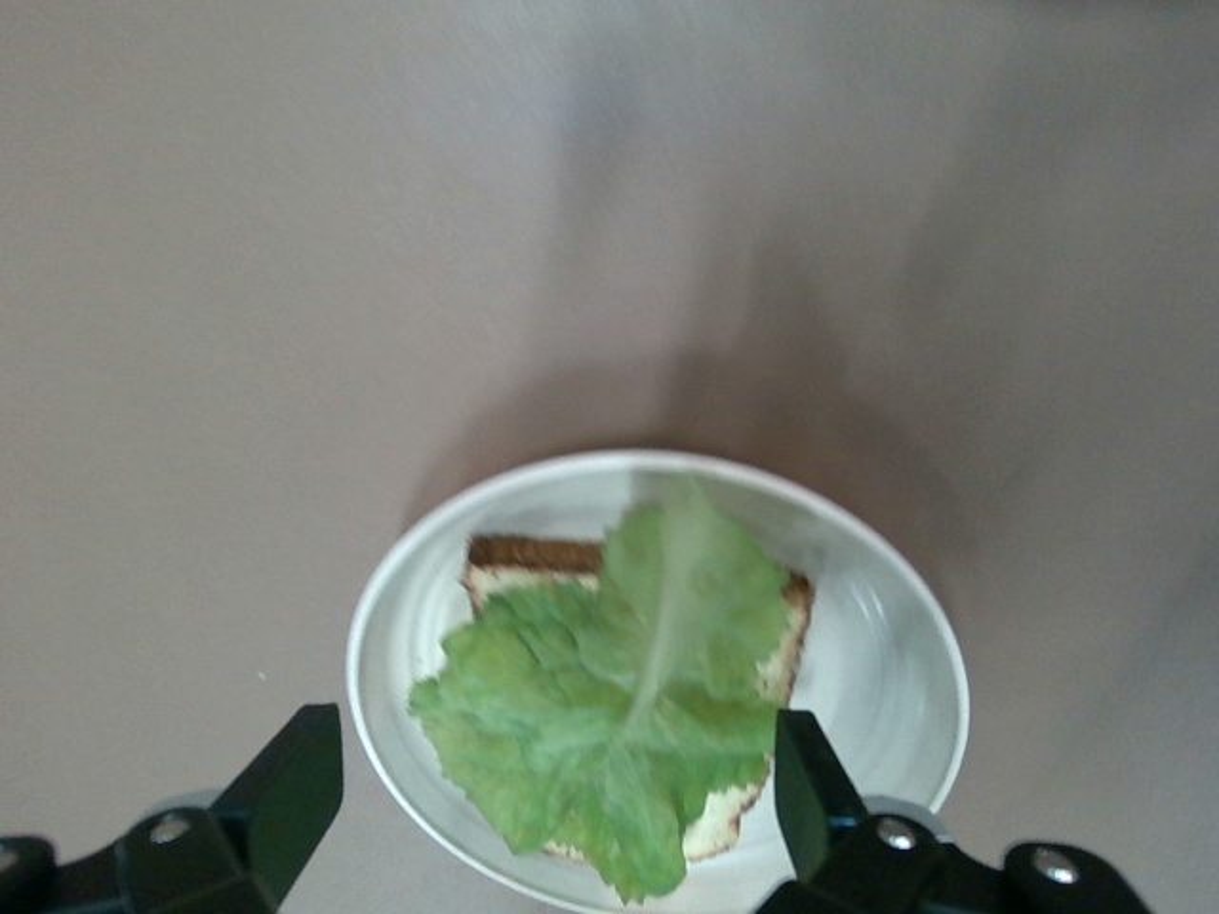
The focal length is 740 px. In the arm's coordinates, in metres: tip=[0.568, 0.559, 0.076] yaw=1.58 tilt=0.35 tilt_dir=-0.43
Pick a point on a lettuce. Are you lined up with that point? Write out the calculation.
Lettuce: at (585, 715)
Spot straight below the gripper: (602, 589)
Gap right in the image ~ -0.002 m
Gap up in the image ~ -0.028 m
Image right, in the arm's axes = (cos(yaw), sin(yaw)) = (cos(1.58), sin(1.58)) = (-0.009, 1.000)
Image up, in the arm's axes = (-sin(yaw), cos(yaw)) = (-1.000, -0.009)
Move = gap right * image right + gap up * image up = -0.002 * (-0.009, 1.000) + (-0.028) * (-1.000, -0.009) = (0.028, -0.002) m
New position = tip + move = (0.568, 0.559) + (0.028, -0.002) = (0.596, 0.557) m
Distance to move = sqrt(0.028**2 + (-0.002)**2) = 0.028 m
Lined up (within 0.02 m)? 0.028 >= 0.02, so no
